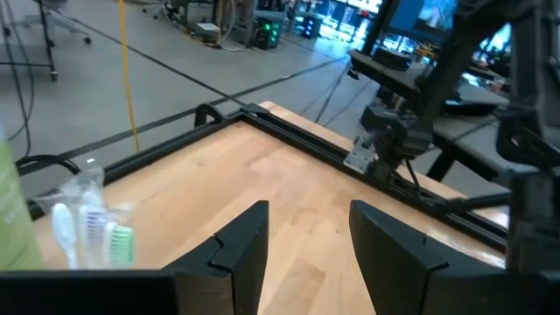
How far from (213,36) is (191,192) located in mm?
4455

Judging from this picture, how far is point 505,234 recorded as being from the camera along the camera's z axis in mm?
586

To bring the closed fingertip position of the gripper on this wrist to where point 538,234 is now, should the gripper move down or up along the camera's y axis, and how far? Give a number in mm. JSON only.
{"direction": "down", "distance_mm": 61}

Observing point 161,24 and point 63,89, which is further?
point 161,24

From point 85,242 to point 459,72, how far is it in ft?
1.863

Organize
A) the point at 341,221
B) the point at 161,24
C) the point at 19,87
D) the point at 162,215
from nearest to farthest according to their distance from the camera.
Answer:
the point at 162,215, the point at 341,221, the point at 19,87, the point at 161,24

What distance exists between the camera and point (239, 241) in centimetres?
7.3

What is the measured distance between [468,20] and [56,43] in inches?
146.67

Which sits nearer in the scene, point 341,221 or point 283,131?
point 341,221

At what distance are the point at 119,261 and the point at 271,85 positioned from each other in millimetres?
3557

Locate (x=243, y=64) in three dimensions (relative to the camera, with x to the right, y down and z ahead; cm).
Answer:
(-54.2, -135.1, 398.5)

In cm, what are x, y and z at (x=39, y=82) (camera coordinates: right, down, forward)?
(-193.2, -61.9, 223.5)

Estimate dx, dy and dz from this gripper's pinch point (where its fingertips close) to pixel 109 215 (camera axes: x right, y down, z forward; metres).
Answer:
(-0.114, 0.014, 0.060)

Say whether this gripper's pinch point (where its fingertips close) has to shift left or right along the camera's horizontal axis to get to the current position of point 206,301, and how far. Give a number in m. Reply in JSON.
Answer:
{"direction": "left", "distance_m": 0.022}

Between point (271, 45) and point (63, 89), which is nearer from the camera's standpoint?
point (63, 89)

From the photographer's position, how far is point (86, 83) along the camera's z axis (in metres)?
2.421

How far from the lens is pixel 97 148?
1801mm

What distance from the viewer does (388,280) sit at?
0.076 meters

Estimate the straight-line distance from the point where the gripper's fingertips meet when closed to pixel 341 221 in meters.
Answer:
0.421

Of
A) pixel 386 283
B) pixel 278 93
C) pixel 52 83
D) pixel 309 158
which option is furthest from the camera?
pixel 278 93

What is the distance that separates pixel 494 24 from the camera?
1.382 ft

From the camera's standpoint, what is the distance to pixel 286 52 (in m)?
5.108

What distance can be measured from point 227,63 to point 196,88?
3.563ft

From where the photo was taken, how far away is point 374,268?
0.085 metres

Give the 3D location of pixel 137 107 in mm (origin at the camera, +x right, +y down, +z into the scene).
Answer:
(-1195, -440, 2335)

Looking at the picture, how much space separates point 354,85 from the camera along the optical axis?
4.415 meters

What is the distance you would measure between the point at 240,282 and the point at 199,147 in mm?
539
